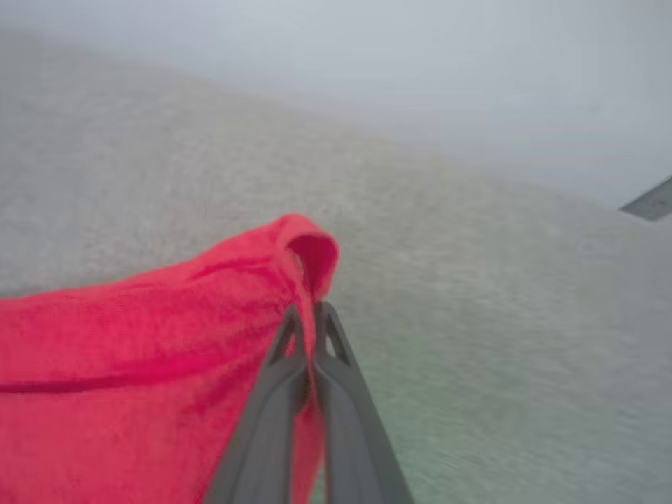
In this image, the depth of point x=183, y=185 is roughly 0.195 metres.
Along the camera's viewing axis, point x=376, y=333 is 0.177 metres out.
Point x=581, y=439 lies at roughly 0.172 metres from the camera.
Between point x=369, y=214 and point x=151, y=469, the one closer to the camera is point x=151, y=469.
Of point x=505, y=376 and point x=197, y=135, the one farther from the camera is point x=197, y=135.
